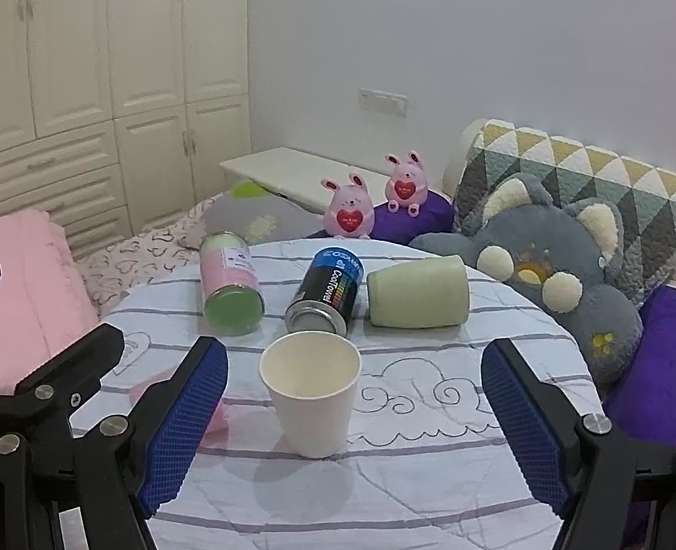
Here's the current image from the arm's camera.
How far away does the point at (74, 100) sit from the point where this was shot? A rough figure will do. The point at (74, 100) sits about 142 centimetres away.
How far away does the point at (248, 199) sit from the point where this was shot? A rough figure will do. The point at (248, 199) sits about 144 centimetres away.
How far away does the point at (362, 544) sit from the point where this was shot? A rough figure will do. The point at (362, 544) sits about 24 centimetres away.
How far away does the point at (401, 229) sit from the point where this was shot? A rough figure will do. The point at (401, 229) sits about 99 centimetres away.
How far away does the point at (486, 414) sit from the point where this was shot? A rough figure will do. The point at (486, 414) sits about 34 centimetres away.
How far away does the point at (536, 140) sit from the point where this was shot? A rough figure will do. The point at (536, 140) sits about 101 centimetres away.
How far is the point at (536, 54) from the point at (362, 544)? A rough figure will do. roughly 126 centimetres
